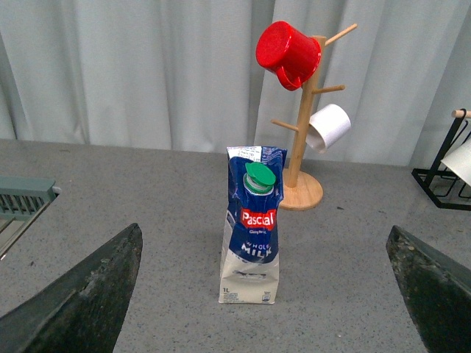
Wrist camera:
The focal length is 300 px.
(1) Which is nearer to bumping into the top border of the picture: the green cap at (259,179) or the red cup?
Solution: The red cup.
(2) For a product photo, which of the red cup or the green cap at (259,179) would fit in the smaller light tent?
Solution: The green cap.
